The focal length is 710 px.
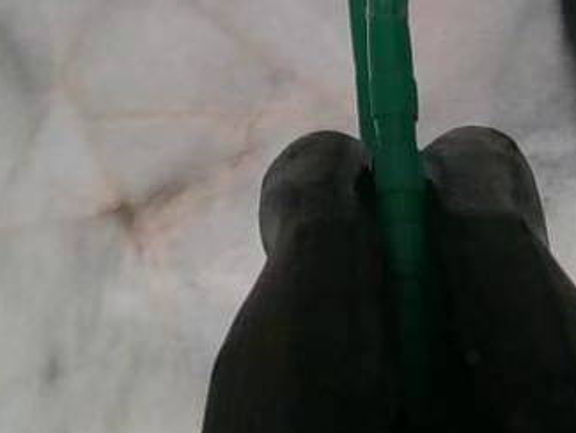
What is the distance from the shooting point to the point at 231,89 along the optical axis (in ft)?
2.203

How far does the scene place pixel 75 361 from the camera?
82.7 centimetres

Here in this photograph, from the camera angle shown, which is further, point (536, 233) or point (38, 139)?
point (38, 139)

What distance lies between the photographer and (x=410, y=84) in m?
0.084

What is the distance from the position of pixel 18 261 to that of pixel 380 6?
801mm

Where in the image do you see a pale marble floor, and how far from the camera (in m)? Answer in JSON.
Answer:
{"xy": [31, 160], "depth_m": 0.779}

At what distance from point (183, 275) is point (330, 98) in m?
0.241

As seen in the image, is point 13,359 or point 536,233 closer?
point 536,233

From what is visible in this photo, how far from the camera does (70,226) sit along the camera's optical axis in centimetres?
78.0

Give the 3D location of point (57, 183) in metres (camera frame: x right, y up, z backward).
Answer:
(-0.242, 0.036, -0.773)

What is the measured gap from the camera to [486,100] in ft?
1.974

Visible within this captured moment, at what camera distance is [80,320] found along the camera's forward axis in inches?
31.84

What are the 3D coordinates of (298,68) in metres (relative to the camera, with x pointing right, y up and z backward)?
(0.011, 0.135, -0.644)

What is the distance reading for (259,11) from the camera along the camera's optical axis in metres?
0.631

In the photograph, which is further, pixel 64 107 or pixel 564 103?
pixel 64 107

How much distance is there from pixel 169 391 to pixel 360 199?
0.748 meters

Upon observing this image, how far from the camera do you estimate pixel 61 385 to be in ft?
2.771

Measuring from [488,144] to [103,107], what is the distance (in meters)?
0.674
